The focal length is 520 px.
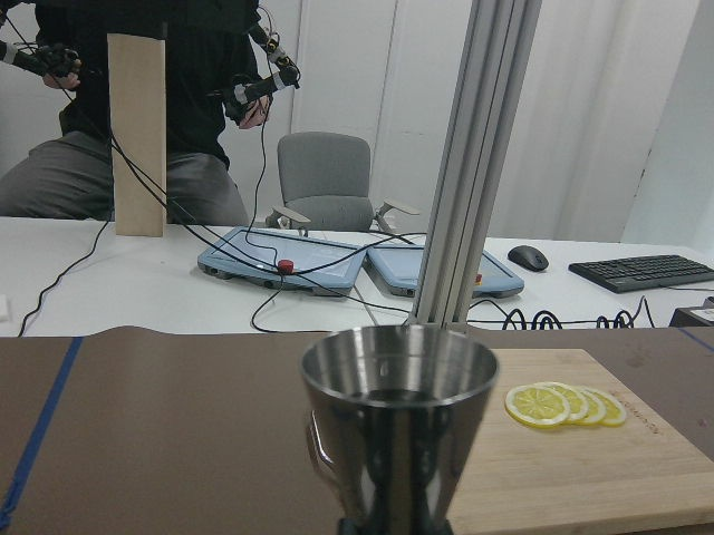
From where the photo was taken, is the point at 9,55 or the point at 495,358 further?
the point at 9,55

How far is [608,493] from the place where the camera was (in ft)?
1.324

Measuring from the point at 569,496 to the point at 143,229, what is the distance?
0.970 metres

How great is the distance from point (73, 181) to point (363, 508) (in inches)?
52.62

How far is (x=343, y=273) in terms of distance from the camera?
3.213 feet

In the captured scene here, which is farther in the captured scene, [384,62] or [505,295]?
[384,62]

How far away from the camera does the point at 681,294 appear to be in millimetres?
1206

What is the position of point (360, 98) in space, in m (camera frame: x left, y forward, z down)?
(-0.015, 2.417, -0.801)

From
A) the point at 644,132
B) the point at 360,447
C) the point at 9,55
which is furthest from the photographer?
the point at 644,132

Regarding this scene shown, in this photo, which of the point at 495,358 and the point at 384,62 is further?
the point at 384,62

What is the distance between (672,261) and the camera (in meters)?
1.394

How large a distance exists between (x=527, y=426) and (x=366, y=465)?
1.293 ft

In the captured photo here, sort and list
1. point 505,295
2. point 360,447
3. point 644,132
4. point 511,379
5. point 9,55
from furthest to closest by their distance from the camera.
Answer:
point 644,132 → point 9,55 → point 505,295 → point 511,379 → point 360,447

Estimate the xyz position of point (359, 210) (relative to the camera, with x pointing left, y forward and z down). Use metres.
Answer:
(-0.009, 2.134, -0.249)

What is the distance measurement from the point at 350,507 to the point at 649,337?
2.371 ft

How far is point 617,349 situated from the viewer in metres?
0.677

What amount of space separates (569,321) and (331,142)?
1310mm

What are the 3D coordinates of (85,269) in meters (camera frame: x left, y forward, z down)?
(0.484, 0.922, -0.002)

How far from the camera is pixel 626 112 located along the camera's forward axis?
223.6cm

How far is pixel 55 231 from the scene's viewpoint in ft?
3.498

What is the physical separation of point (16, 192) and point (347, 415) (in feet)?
4.281

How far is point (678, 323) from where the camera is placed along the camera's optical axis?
92.9cm

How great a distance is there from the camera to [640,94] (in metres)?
2.171
